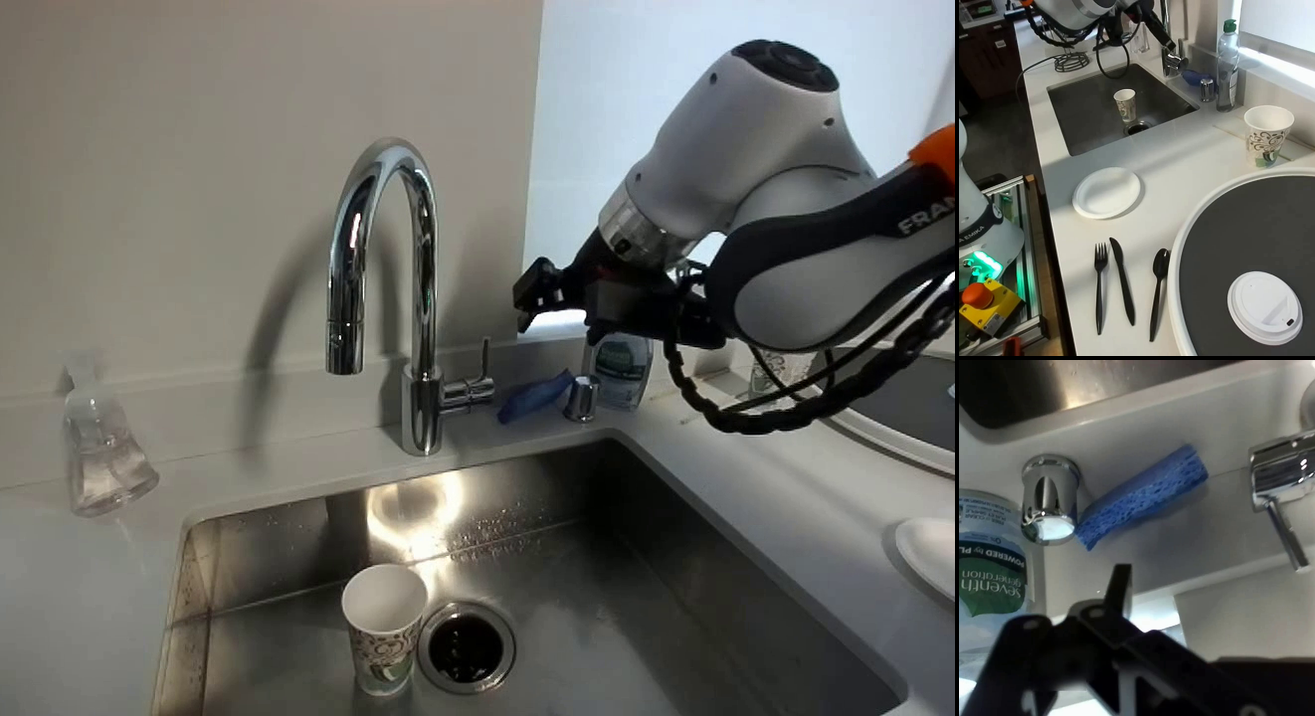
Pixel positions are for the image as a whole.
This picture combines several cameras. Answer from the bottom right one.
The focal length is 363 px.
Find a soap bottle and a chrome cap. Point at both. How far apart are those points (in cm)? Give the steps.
Soap bottle: pixel (974, 572), depth ≈ 25.9 cm
Chrome cap: pixel (1051, 498), depth ≈ 27.4 cm
Offset across the image ≈ 7.4 cm
Depth offset = 27.4 − 25.9 = 1.5 cm
Total distance = √(offset across the image² + depth offset²) = √(7.4² + 1.5²) = 7.6 cm
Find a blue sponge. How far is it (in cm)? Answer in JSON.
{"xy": [1143, 497], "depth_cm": 26.8}
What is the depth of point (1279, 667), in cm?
9.3
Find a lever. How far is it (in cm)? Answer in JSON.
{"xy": [1289, 535], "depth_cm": 24.4}
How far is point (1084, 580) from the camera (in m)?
0.318
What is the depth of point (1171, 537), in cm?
32.7
